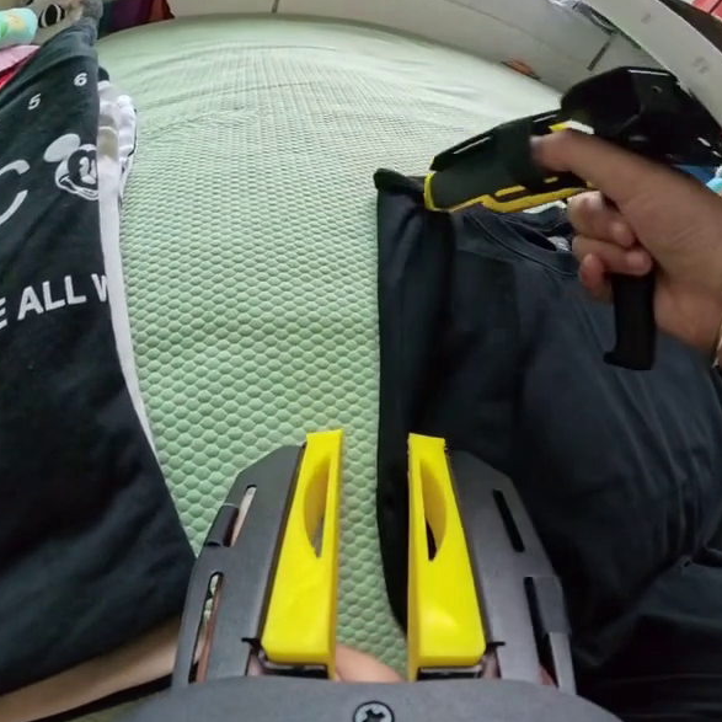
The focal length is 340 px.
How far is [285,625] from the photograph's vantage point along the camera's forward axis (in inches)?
2.12

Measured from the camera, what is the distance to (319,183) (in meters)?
0.264

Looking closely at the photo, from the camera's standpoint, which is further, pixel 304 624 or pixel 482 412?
pixel 482 412

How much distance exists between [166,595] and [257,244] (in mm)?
199

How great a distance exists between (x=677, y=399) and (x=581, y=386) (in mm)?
155

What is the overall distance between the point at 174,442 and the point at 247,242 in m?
0.131

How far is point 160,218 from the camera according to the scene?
0.694 ft

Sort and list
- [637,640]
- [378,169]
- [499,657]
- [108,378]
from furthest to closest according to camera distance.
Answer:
[378,169], [637,640], [108,378], [499,657]

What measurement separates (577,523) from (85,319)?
274 mm

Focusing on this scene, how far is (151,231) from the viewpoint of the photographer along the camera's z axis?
0.204m

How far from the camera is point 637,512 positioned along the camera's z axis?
0.185m

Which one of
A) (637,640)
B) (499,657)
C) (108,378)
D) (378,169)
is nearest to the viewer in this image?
(499,657)

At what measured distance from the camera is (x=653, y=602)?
15.8 cm

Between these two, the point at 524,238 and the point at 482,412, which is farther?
the point at 524,238

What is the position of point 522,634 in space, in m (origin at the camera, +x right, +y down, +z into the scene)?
(0.034, 0.054, 0.050)

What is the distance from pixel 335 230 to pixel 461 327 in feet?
0.362

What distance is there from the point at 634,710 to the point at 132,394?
368 mm

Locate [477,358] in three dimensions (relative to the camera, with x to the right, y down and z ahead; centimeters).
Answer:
(7.3, -0.4, 21.0)

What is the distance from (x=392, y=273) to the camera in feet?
0.729

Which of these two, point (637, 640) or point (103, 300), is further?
point (637, 640)

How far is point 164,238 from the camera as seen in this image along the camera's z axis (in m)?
0.202

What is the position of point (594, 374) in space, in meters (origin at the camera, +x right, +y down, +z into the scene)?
(0.181, 0.001, 0.234)

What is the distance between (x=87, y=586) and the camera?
7.6 cm
